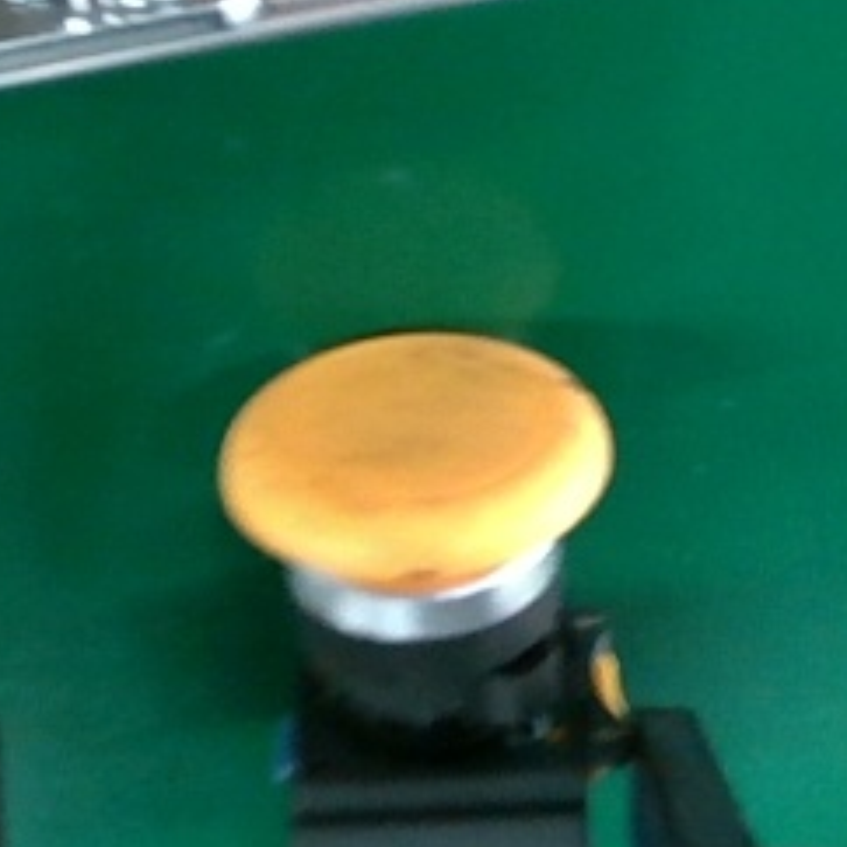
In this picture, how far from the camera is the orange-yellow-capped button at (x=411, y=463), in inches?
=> 6 inches
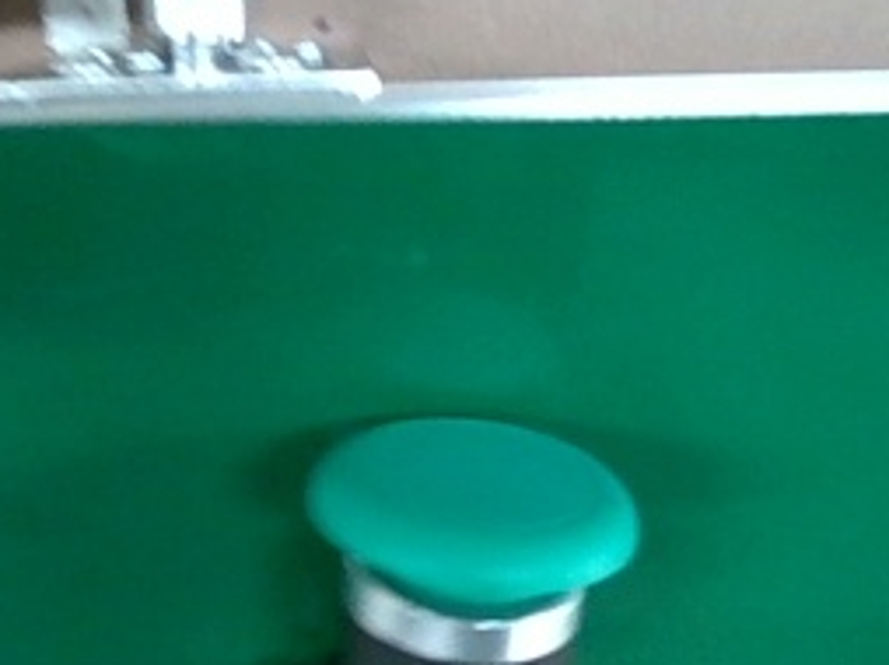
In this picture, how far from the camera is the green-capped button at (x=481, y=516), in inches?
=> 6 inches
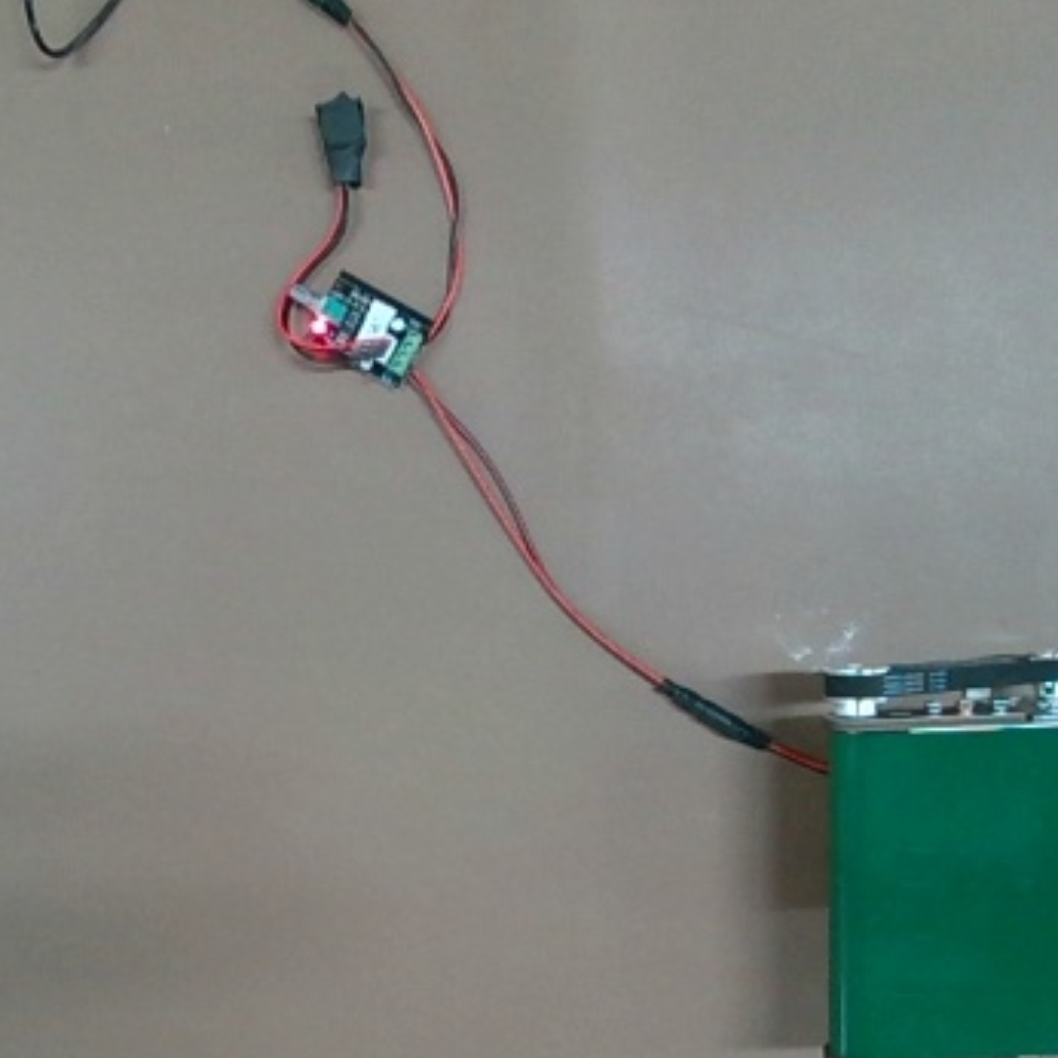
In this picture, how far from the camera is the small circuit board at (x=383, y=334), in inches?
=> 21 inches
